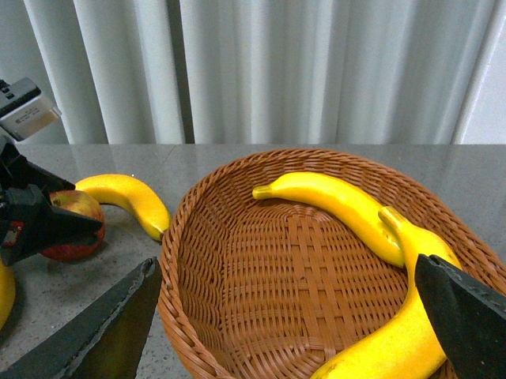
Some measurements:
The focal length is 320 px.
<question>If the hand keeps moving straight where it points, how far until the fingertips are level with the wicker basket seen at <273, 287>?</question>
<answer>Roughly 12.6 cm</answer>
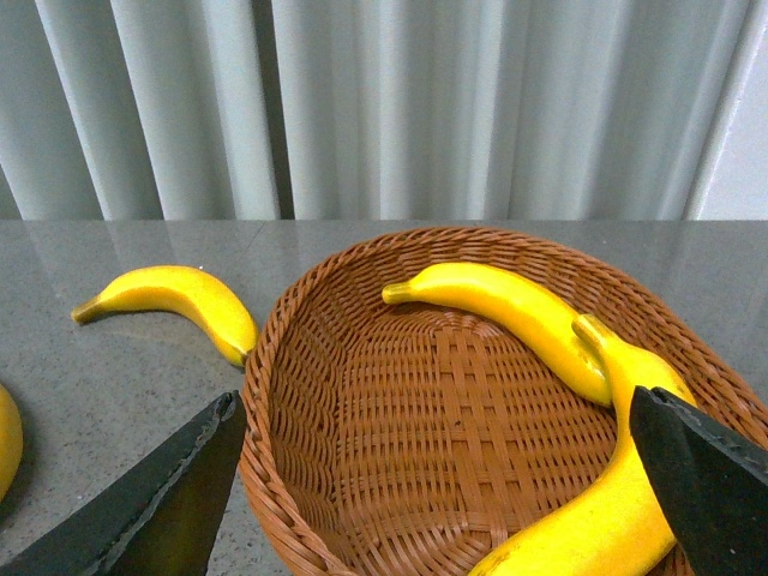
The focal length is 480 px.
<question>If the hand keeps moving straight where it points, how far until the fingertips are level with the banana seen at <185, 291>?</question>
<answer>Roughly 26.7 cm</answer>
